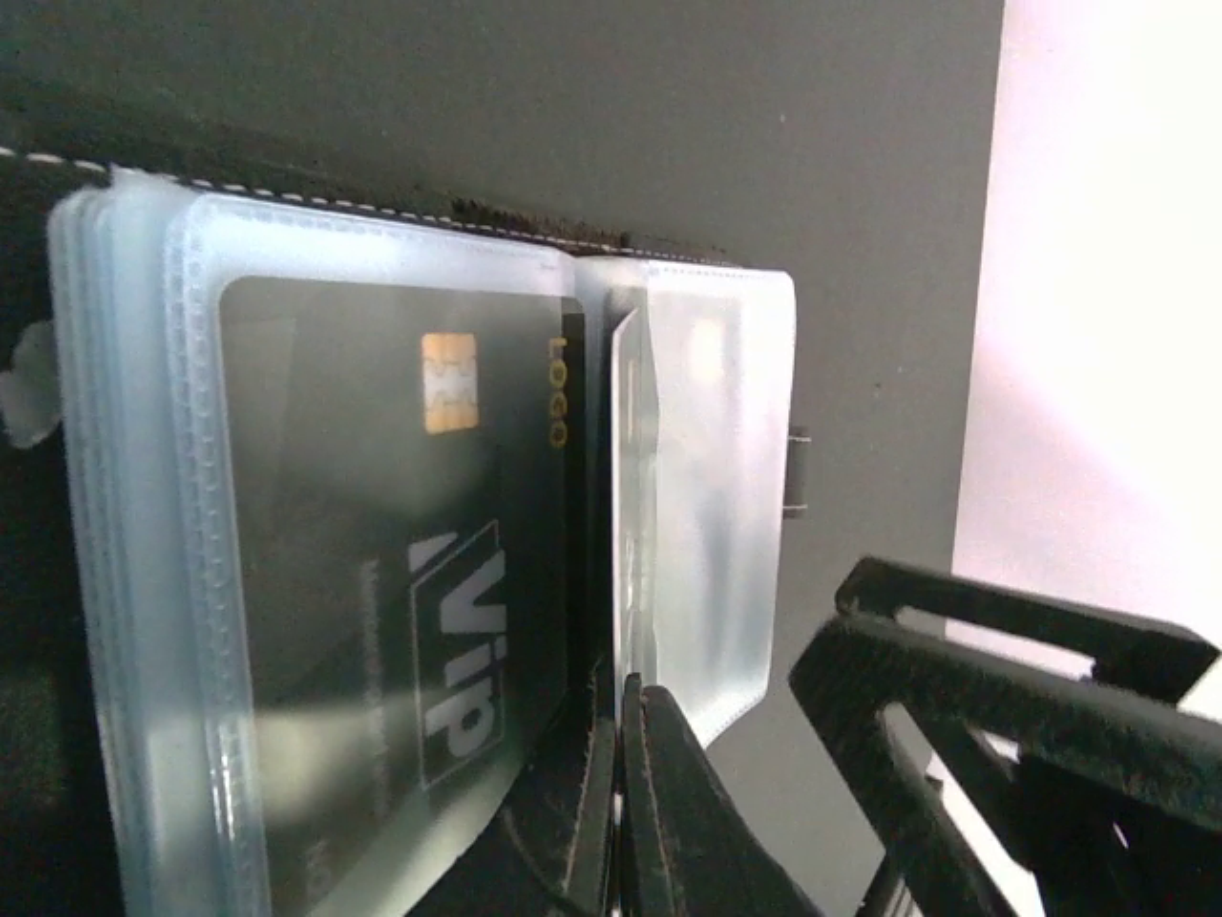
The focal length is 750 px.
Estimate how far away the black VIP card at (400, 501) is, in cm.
8.7
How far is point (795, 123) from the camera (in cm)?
19.8
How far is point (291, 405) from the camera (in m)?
0.071
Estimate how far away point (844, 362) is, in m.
0.258
